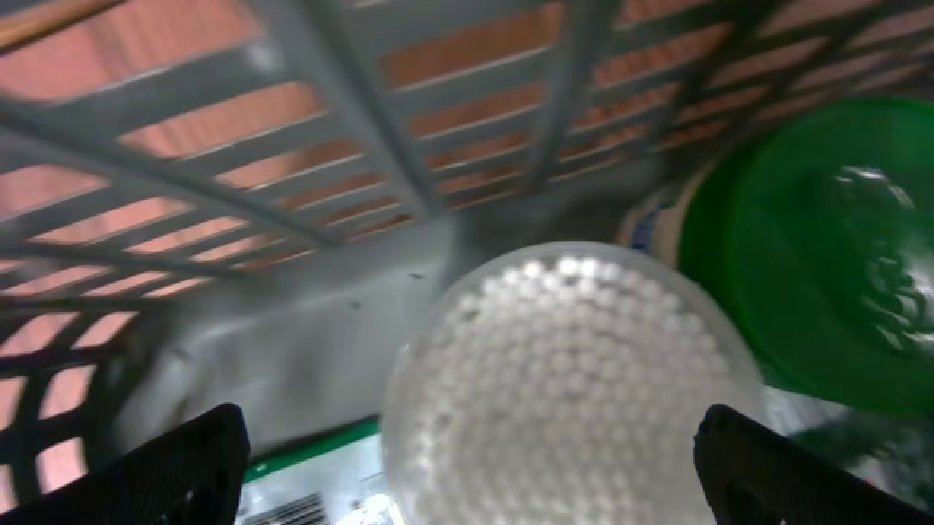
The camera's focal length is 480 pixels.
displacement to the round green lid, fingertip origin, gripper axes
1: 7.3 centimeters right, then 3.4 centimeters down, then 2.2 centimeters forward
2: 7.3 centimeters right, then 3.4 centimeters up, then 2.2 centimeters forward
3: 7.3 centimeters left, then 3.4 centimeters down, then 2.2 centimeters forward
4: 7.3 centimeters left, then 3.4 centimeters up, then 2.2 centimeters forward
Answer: 2
